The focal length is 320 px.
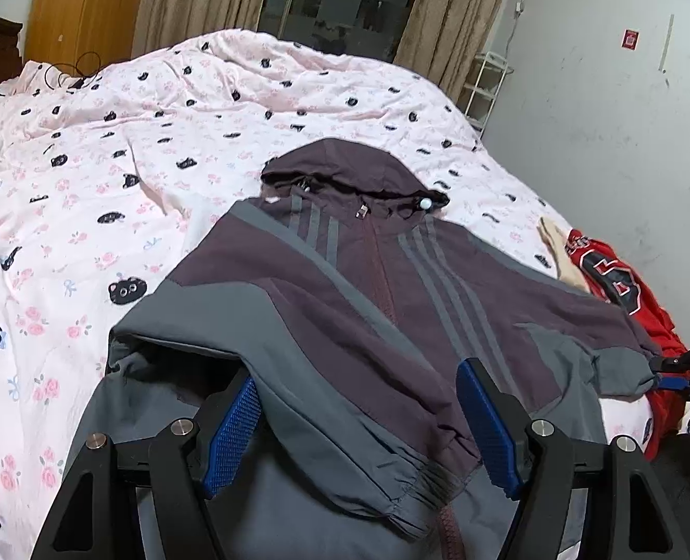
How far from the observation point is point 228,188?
36.2cm

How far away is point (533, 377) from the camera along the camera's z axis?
0.701 feet

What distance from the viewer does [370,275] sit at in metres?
0.259

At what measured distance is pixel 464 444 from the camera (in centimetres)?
13.4

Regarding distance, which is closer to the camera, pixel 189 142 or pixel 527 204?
pixel 189 142

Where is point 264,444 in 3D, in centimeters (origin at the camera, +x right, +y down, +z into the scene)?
(-4.0, 8.1, 13.9)

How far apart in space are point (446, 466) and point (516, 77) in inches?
87.51

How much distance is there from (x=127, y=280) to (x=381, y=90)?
80.1 cm

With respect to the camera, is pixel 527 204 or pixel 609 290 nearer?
pixel 609 290

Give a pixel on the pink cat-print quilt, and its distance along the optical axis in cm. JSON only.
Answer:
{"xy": [98, 163], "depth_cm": 35.5}

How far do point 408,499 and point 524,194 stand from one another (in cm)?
69.3

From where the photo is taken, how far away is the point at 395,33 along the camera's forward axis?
165.2cm

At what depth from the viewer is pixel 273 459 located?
5.34 inches

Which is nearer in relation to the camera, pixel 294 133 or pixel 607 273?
pixel 607 273

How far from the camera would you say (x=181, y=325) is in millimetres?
124

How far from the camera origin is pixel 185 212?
282mm

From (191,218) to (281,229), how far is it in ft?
0.309

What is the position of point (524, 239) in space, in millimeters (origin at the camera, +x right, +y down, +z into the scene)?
(290, -66, 454)
